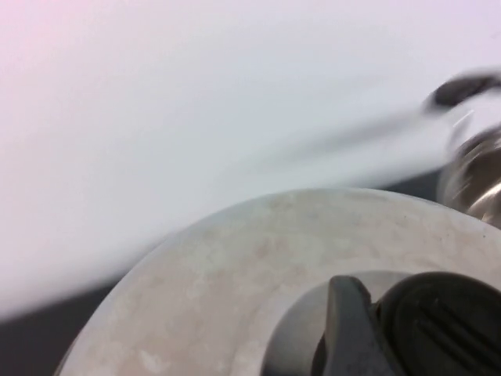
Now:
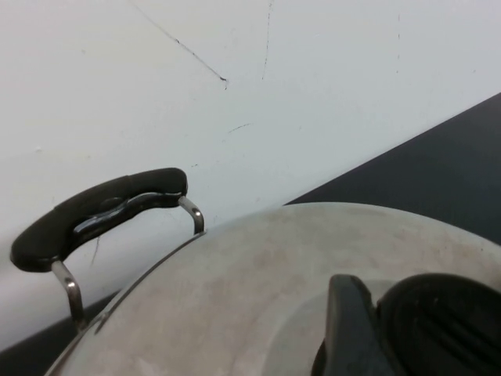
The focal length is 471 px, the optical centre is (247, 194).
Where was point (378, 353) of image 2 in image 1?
on the gripper
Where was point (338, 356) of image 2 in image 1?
on the gripper
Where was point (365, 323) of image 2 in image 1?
on the gripper
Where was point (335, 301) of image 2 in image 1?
on the gripper
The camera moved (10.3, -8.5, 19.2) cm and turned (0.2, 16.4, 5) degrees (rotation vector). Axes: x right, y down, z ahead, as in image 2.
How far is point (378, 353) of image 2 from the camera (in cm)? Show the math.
Same point in image 1: it moves with the camera, so can't triangulate
Depth: about 7.8 cm
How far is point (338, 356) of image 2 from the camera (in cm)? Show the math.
Same point in image 1: it moves with the camera, so can't triangulate
Depth: about 7.7 cm
